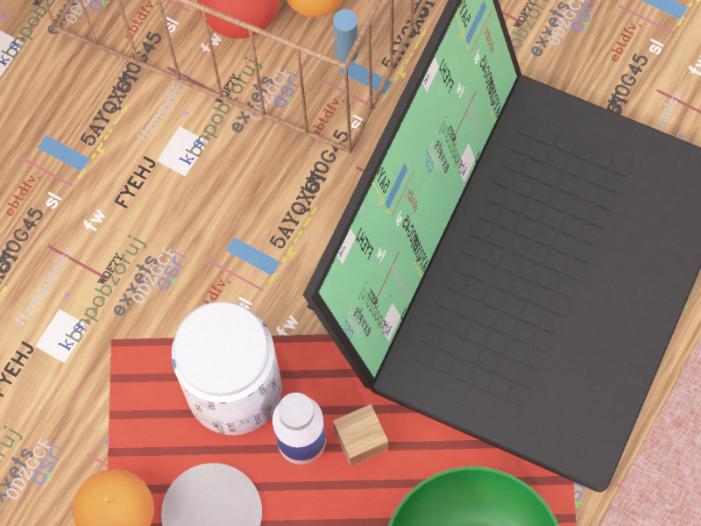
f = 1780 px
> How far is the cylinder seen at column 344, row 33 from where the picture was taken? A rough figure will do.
About 168 centimetres
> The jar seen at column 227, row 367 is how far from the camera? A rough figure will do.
About 149 centimetres
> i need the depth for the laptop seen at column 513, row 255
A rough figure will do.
About 166 centimetres
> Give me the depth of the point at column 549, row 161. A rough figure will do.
About 169 centimetres
